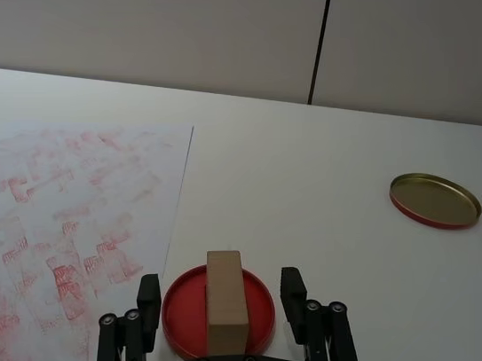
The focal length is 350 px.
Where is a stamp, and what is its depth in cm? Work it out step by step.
Position in the image: (225, 300)
Endpoints: (207, 303), (246, 302)
Size in pixels = √((246 - 207)² + (303 - 302)²) = 39 px
Real size ≈ 1.7 cm
Distance from the camera = focal length × real size / size in pixels = 350 × 1.7 / 39 = 15.3 cm
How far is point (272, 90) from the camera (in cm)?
45.3
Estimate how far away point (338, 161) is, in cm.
33.2
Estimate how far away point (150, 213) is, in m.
0.27
